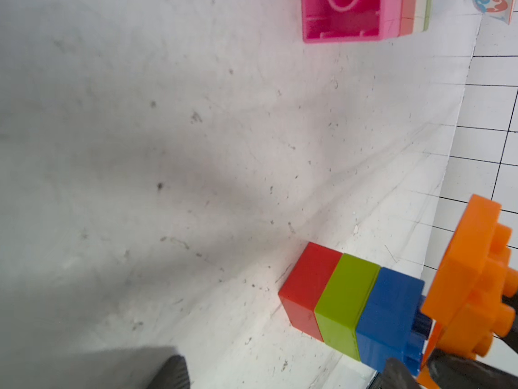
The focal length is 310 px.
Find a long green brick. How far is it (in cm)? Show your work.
Pixel: (338, 309)
Edges: (319, 299), (362, 309)
Apparent span = sqrt((362 - 319)**2 + (309 - 299)**2) = 44 px
Real span ~ 1.9 cm
Distance = focal length * real span / apparent span = 310 * 1.9 / 44 = 13.4 cm
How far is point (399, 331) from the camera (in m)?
0.119
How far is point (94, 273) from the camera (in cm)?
6.9
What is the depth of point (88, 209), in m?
0.065
